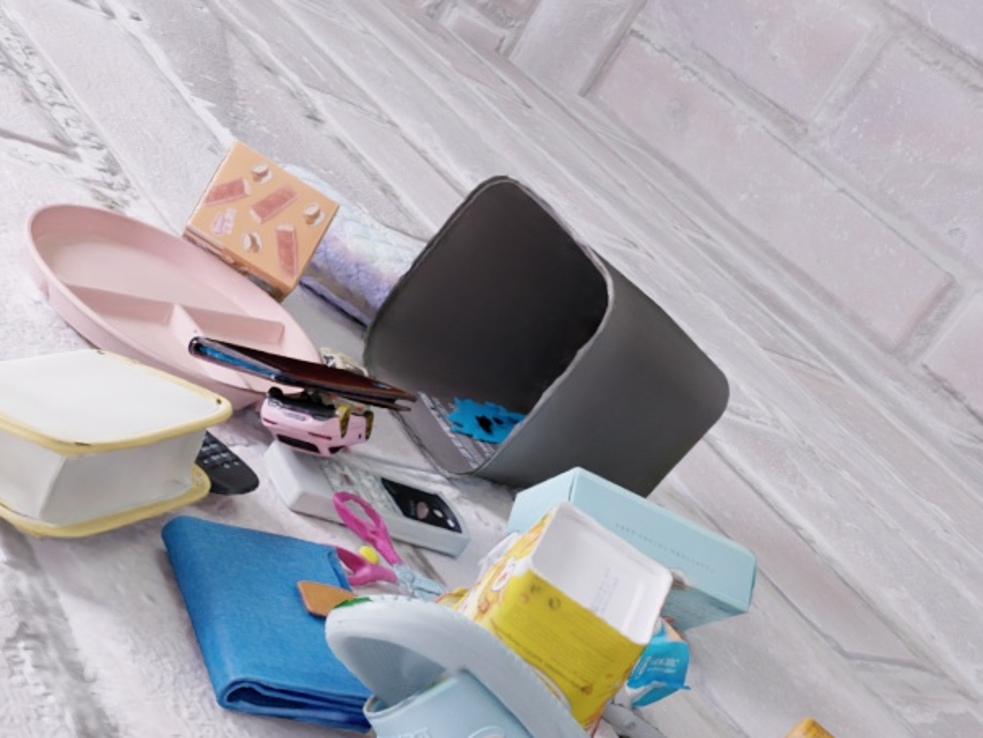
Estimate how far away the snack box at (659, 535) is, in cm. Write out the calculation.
Edges: (520, 491), (750, 608)
Actual span ≈ 18.6 cm
Apparent span = √((750 - 520)² + (608 - 491)²) = 258 px
Focal length ≈ 1490 px
Distance from the camera = focal length × actual span / apparent span = 1490 × 18.6 / 258 = 107.4 cm
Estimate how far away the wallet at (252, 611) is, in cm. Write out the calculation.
Edges: (264, 531), (264, 716)
Actual span ≈ 9.7 cm
Apparent span = 716 - 531 = 185 px
Distance from the camera = focal length × actual span / apparent span = 1490 × 9.7 / 185 = 78.1 cm
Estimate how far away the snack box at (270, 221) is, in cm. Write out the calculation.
Edges: (205, 189), (314, 253)
Actual span ≈ 9.8 cm
Apparent span = √((314 - 205)² + (253 - 189)²) = 126 px
Distance from the camera = focal length × actual span / apparent span = 1490 × 9.8 / 126 = 115.9 cm
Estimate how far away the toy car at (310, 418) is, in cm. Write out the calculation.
Edges: (260, 406), (369, 438)
Actual span ≈ 7.3 cm
Apparent span = √((369 - 260)² + (438 - 406)²) = 114 px
Distance from the camera = focal length × actual span / apparent span = 1490 × 7.3 / 114 = 95.4 cm
